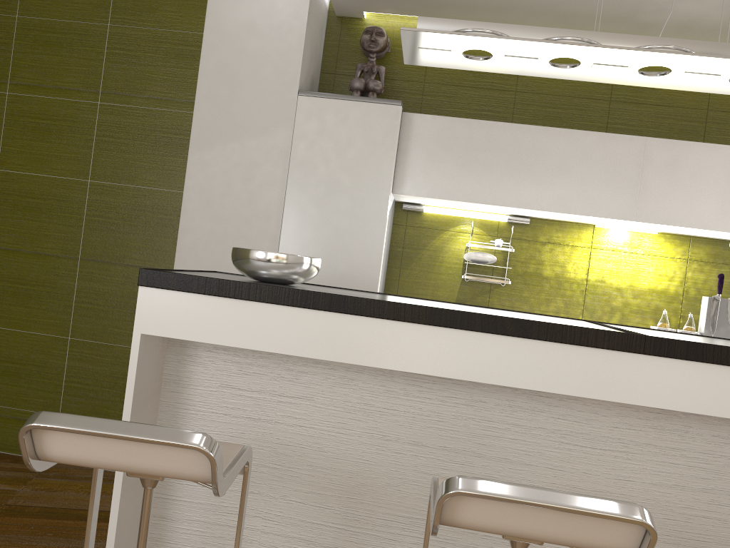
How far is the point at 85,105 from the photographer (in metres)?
3.35

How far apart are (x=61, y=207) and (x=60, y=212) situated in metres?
0.03

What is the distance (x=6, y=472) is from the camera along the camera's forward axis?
3.12m

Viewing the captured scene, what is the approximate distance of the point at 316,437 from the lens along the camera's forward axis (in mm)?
2054

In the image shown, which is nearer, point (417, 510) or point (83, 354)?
point (417, 510)

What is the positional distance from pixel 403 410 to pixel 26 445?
111 cm

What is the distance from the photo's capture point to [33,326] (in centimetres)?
337

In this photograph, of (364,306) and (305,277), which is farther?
(305,277)

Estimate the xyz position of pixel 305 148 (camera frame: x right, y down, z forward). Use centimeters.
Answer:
(-30, -64, 323)

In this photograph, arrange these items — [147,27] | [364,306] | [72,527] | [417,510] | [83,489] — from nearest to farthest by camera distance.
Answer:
1. [364,306]
2. [417,510]
3. [72,527]
4. [83,489]
5. [147,27]

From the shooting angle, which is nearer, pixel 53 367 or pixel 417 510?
pixel 417 510

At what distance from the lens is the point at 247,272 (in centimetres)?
211

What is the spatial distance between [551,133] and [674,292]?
3.75ft

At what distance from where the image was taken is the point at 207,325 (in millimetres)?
1883

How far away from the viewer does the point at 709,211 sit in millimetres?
3152

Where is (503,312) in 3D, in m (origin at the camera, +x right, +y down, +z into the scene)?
(0.49, 0.13, 2.23)

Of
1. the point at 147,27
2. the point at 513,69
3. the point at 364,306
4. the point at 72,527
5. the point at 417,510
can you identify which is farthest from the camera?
the point at 147,27

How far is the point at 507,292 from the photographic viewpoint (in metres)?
3.58

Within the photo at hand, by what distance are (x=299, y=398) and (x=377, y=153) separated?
5.07ft

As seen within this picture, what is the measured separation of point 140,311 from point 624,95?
2.89m

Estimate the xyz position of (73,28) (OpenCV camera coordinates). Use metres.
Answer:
(-1.55, -1.30, 3.36)

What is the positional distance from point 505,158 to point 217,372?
6.30 feet

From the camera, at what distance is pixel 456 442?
2.01m
